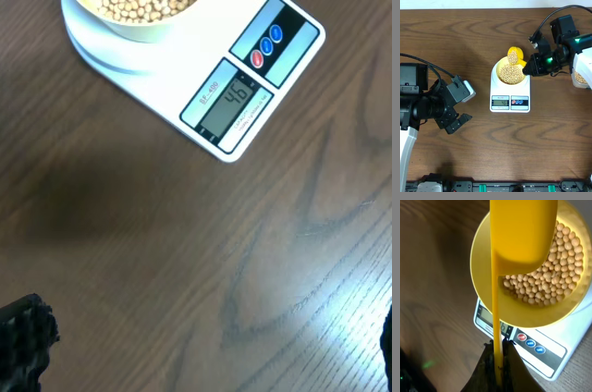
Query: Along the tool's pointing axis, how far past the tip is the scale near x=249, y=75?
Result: Around 25.2 cm
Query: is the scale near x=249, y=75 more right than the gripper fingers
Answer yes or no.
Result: Yes
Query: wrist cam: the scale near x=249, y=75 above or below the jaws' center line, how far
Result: 3.1 cm up
